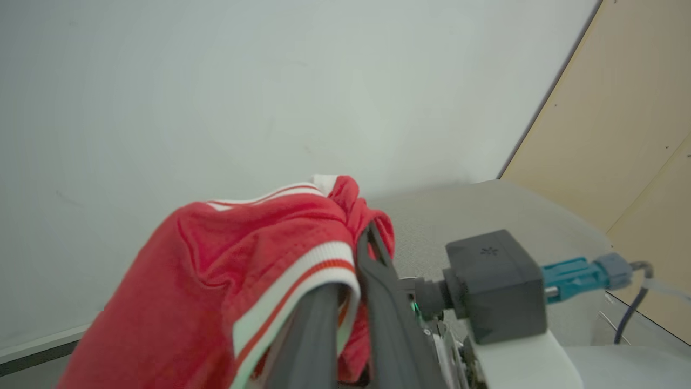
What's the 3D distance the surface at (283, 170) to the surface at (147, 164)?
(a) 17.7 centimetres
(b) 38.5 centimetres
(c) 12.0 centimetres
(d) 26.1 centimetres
d

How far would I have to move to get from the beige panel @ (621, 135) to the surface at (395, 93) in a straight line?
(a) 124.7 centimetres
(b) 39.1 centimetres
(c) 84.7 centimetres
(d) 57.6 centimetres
c

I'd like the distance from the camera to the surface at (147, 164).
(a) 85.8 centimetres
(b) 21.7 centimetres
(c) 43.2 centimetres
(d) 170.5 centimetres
c

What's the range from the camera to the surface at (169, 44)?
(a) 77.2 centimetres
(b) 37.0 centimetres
b

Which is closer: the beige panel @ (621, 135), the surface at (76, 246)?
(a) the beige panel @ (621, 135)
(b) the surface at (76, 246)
b

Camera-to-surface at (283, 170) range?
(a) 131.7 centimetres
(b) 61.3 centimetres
b

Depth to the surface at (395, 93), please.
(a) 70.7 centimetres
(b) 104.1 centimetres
a

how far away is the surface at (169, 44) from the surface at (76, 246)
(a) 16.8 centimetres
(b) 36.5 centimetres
b

